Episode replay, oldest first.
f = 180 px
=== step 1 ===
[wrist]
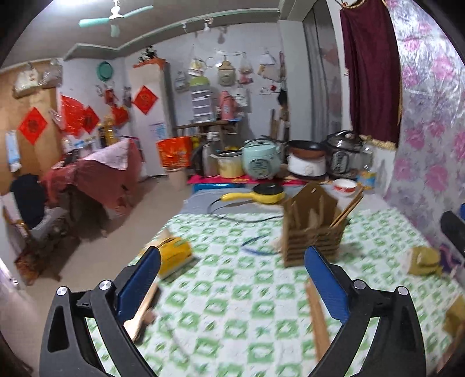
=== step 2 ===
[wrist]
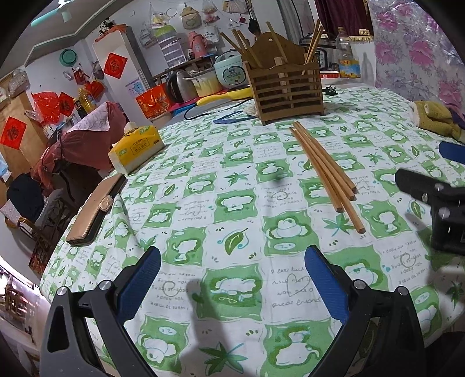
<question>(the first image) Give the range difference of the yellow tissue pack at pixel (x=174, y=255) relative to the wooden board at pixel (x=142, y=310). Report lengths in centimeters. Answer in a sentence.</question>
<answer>My estimate is 12.8 centimetres.</answer>
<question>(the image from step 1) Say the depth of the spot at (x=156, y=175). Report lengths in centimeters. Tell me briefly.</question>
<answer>Roughly 258.2 centimetres from the viewpoint.</answer>
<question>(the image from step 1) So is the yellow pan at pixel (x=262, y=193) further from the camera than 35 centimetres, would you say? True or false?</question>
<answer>true</answer>
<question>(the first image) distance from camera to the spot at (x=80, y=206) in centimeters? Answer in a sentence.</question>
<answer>It's about 155.6 centimetres away.</answer>
